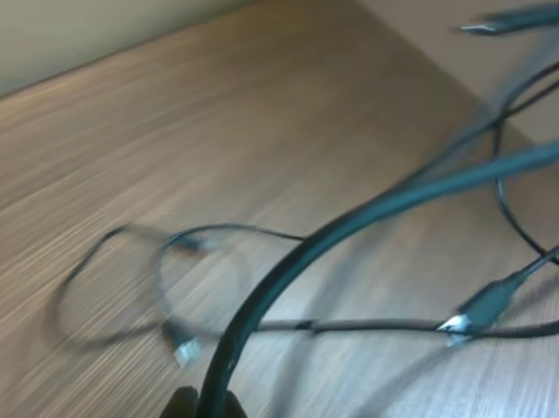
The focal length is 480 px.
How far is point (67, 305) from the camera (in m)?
0.35
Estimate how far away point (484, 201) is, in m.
0.66
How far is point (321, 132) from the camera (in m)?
0.59
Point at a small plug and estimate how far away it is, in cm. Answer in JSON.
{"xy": [176, 336], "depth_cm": 36.9}
